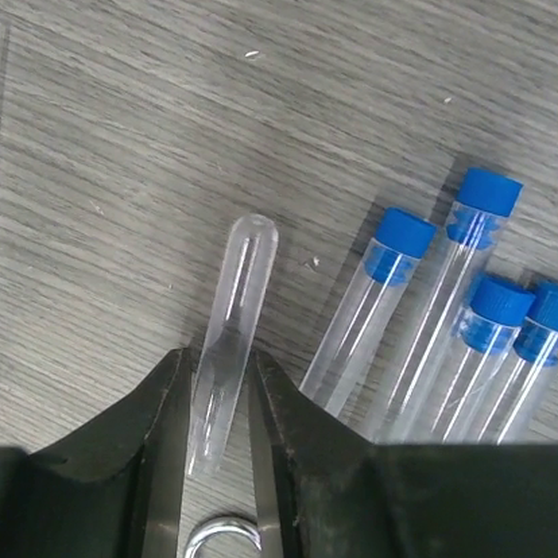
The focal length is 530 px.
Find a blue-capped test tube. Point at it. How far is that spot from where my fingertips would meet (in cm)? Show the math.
Where the fingertips would meet: at (218, 363), depth ≈ 14.9 cm
Blue-capped test tube: at (399, 243), depth ≈ 12.5 cm
Forward = object depth - fingertip depth = 12.5 - 14.9 = -2.4 cm
Right of the fingertips ≈ 4.3 cm
Down from the fingertips ≈ -3.1 cm
Distance = √(forward² + right² + down²) = √((-2.4)² + 4.3² + (-3.1)²) = 5.8 cm
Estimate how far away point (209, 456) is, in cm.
16.2
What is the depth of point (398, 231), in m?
0.125
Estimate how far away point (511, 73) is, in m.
0.121
